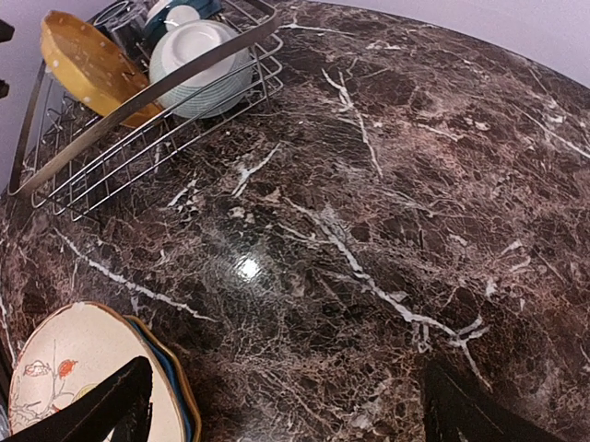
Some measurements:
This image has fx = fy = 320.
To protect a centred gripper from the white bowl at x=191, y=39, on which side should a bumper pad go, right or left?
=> Left
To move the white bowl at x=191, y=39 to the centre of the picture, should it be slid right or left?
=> Right
